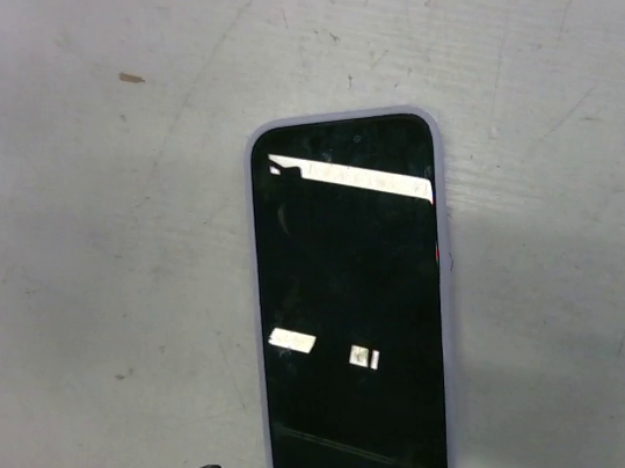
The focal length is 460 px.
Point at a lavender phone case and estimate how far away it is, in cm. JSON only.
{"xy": [260, 278], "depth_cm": 17.8}
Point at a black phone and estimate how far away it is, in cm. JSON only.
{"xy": [350, 301], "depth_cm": 17.3}
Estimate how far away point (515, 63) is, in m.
0.149
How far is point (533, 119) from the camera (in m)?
0.151
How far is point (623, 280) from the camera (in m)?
0.156
